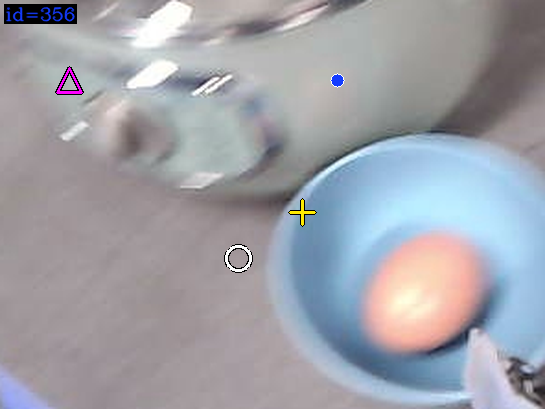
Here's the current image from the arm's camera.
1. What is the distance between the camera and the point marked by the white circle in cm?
41.5 cm.
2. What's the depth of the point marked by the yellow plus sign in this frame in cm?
36.2 cm.
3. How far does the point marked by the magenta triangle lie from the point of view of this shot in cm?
36.3 cm.
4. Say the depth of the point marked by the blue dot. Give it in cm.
33.8 cm.
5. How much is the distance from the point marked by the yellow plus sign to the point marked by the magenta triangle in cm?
11.8 cm.
